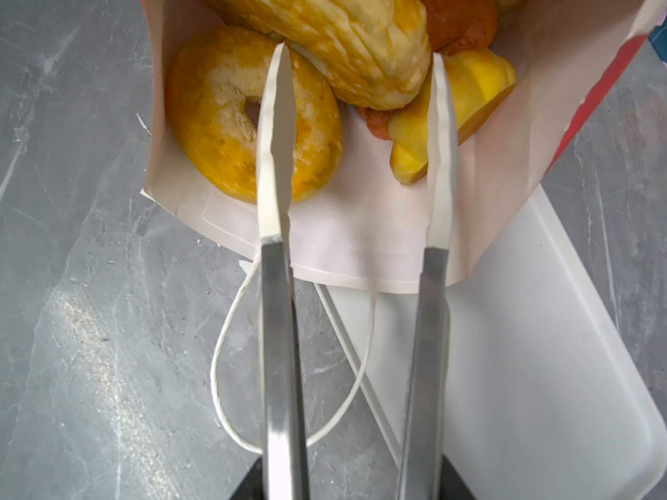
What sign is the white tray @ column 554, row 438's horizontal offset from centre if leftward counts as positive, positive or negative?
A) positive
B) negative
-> B
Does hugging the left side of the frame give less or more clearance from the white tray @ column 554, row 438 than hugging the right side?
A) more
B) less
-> A
